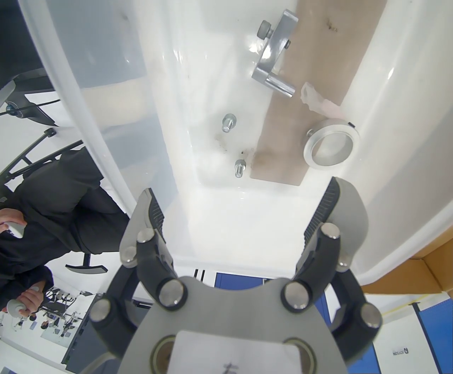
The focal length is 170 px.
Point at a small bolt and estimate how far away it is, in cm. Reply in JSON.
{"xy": [239, 166], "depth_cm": 18.6}
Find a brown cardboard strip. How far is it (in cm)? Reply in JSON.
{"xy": [331, 38], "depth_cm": 11.4}
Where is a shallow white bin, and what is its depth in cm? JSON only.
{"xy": [148, 78], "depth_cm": 13.7}
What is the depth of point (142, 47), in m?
0.121
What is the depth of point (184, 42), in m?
0.122
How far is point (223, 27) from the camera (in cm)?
11.6
